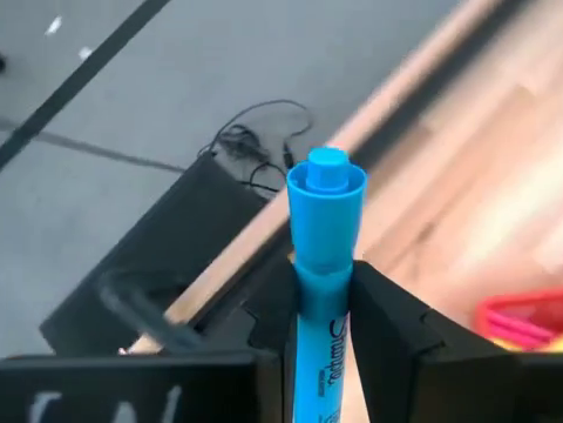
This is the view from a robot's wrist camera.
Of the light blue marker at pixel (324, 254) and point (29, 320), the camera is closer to the light blue marker at pixel (324, 254).
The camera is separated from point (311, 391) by 4.7 inches.
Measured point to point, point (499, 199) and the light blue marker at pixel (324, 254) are 10.2 inches apart.
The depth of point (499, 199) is 11.5 inches.
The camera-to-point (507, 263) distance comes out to 11.2 inches.
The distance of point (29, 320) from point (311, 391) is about 54.5 inches.
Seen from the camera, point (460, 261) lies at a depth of 11.4 inches.
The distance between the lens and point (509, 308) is 10.7 inches.
